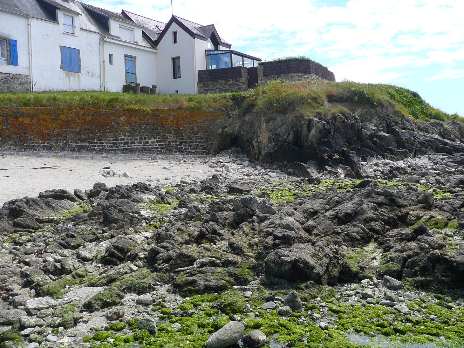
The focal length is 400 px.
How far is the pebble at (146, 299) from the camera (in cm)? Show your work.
Edges: (136, 302), (152, 298)
Physical size ≈ 19.5 cm
Apparent size = √((152 - 136)² + (302 - 298)²) = 16 px
Distance from the camera = focal length × physical size / apparent size = 400 × 19.5 / 16 = 487.5 cm
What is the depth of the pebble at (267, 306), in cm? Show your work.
Edges: (260, 306), (276, 305)
Physical size ≈ 18.4 cm
Apparent size = √((276 - 260)² + (306 - 305)²) = 16 px
Distance from the camera = focal length × physical size / apparent size = 400 × 18.4 / 16 = 460.0 cm
